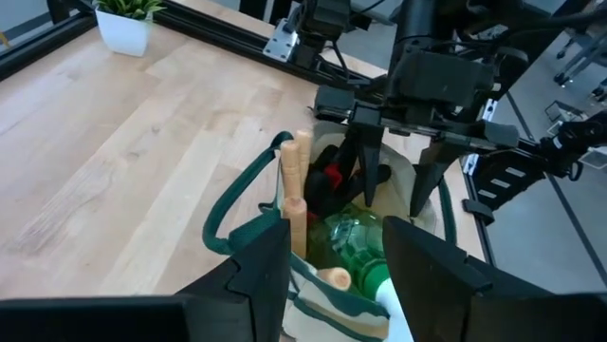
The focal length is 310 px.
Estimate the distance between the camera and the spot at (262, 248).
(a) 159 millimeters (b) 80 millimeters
b
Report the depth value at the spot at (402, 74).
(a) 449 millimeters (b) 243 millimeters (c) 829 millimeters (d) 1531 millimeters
b
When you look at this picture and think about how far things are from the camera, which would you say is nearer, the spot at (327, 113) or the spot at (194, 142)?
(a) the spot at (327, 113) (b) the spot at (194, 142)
a
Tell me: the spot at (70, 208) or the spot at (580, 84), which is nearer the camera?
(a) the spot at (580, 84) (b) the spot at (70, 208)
b
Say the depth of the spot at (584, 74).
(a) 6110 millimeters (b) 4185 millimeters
b
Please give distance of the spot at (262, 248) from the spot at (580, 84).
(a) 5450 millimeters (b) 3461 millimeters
a
